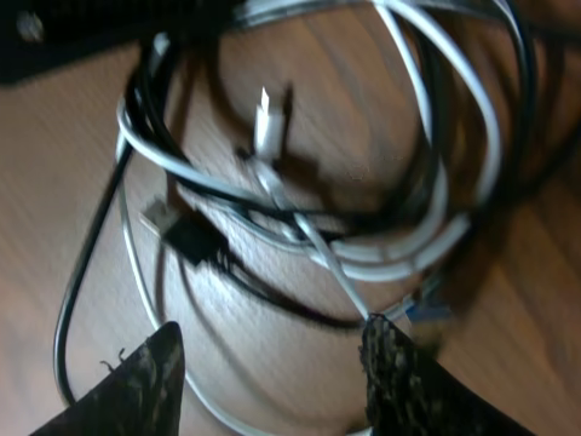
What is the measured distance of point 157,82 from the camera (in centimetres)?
13.6

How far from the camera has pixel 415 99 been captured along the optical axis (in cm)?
13.3

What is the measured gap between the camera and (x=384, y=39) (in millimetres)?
131

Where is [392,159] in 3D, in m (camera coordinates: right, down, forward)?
(0.035, -0.020, 0.139)

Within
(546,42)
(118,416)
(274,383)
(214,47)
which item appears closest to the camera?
(118,416)

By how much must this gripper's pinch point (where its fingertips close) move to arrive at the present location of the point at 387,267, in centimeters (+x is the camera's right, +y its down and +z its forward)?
(4.2, -1.7, 5.1)

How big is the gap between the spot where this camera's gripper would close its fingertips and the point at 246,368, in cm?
8.8

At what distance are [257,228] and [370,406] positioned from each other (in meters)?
0.086

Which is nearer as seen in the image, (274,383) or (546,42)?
(546,42)

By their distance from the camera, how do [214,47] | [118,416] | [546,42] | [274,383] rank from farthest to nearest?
[274,383] > [214,47] > [546,42] > [118,416]

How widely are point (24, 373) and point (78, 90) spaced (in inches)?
6.67

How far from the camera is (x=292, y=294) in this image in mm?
160

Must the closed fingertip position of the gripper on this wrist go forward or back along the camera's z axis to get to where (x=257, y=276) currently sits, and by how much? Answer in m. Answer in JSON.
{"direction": "forward", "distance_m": 0.068}

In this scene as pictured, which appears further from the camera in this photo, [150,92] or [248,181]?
[248,181]

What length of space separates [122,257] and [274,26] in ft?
0.399

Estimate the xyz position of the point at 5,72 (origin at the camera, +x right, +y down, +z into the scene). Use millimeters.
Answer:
(-72, -37, 93)

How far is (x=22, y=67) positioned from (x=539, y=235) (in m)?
0.160

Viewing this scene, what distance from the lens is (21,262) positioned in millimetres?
202

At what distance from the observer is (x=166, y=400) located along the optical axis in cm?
8.8

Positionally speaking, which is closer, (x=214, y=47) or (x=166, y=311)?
(x=214, y=47)

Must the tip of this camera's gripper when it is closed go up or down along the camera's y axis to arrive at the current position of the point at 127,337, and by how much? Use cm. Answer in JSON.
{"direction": "down", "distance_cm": 2.5}

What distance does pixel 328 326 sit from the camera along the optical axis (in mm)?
159

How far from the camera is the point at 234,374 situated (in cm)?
17.8

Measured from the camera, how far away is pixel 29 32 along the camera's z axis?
0.093 metres

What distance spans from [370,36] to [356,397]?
0.450 feet

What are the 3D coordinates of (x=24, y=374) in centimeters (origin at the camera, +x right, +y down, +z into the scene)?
(-15.7, 9.3, 22.0)

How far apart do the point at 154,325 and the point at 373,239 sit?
11.2cm
